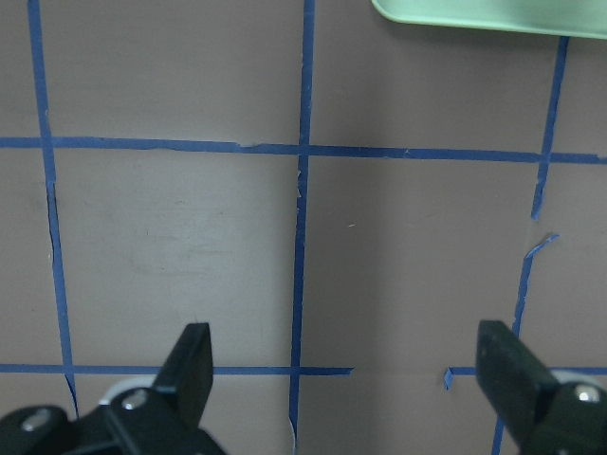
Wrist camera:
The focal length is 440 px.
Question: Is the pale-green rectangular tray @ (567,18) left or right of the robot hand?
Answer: right

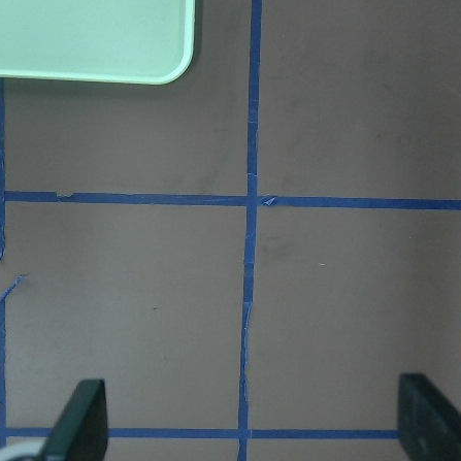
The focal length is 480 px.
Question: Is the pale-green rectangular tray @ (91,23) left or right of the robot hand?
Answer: left

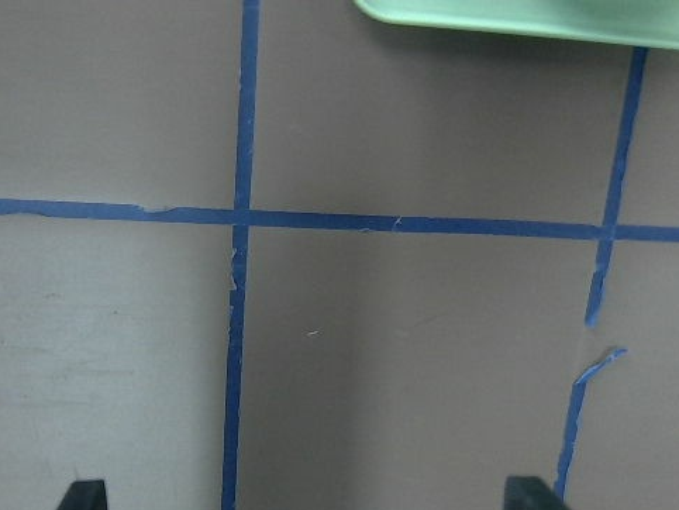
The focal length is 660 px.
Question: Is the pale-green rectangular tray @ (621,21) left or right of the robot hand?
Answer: right

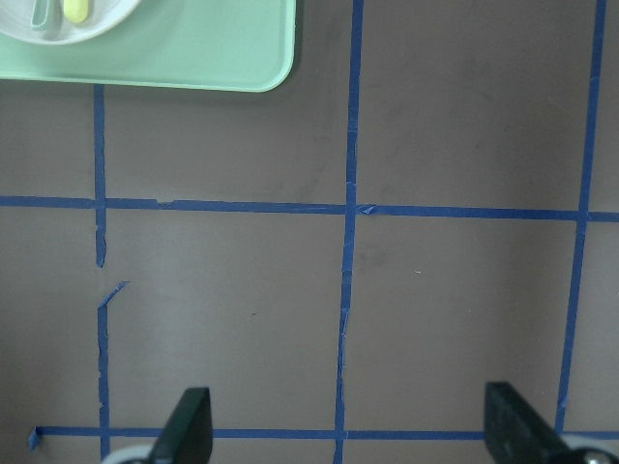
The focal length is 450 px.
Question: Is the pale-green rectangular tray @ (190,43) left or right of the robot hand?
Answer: left

